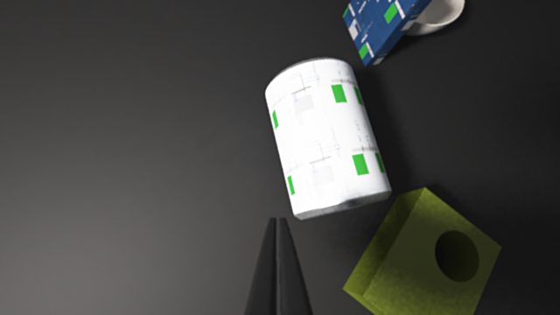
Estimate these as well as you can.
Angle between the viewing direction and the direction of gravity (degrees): 19°
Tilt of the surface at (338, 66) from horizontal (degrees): 19°
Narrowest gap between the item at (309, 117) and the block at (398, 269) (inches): 0.9 inches
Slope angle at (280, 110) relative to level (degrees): 66°
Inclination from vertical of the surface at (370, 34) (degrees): 0°
